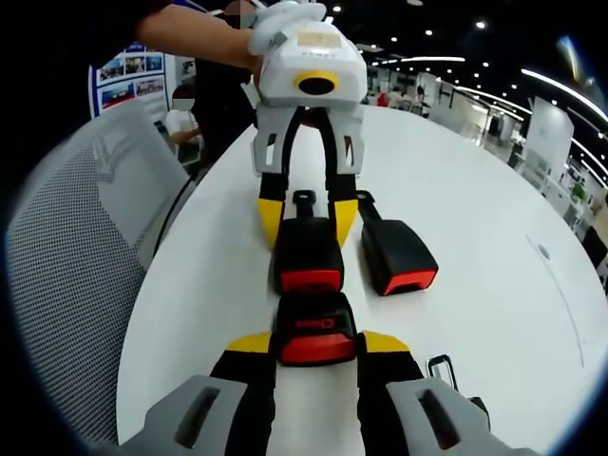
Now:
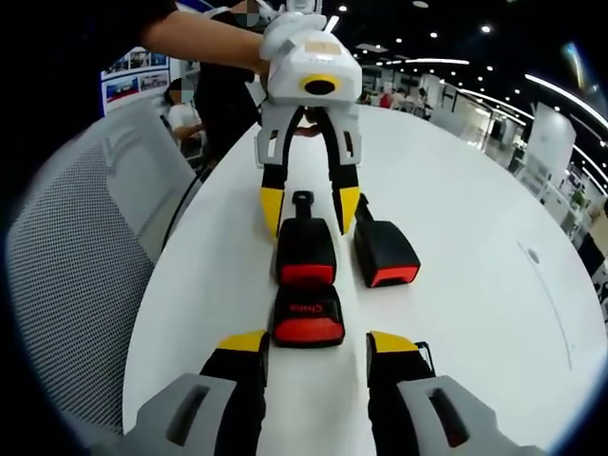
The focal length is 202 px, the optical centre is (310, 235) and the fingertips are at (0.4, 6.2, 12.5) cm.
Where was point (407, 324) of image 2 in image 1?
[424, 335]
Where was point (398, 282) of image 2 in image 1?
[413, 288]
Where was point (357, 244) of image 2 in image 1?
[366, 247]
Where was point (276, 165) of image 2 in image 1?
[275, 174]
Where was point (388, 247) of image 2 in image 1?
[401, 250]
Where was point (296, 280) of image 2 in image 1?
[299, 288]
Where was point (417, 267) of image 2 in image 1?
[434, 271]
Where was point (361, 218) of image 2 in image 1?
[368, 219]
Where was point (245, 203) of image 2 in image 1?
[243, 205]
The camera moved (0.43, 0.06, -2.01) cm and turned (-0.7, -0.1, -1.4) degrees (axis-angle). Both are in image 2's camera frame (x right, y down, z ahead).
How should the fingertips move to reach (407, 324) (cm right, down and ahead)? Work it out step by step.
Match in image 1: (424, 335)
Lens distortion: too large to triangulate
Estimated depth ≈ 15.0 cm
Right of the camera ≈ 8.5 cm
Down from the camera ≈ 7.8 cm
From the fingertips = (right, down, depth) − fingertips = (8.5, 7.8, 15.0) − (0.4, 6.2, 12.5) = (8.1, 1.6, 2.5) cm
Between the fingers? no
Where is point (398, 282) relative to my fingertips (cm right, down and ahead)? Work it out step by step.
Match in image 1: (413, 288)
Lens distortion: too large to triangulate
Estimated depth ≈ 17.2 cm
Right of the camera ≈ 8.1 cm
Down from the camera ≈ 4.4 cm
From the fingertips = (right, down, depth) − fingertips = (8.1, 4.4, 17.2) − (0.4, 6.2, 12.5) = (7.7, -1.8, 4.7) cm
Between the fingers? no
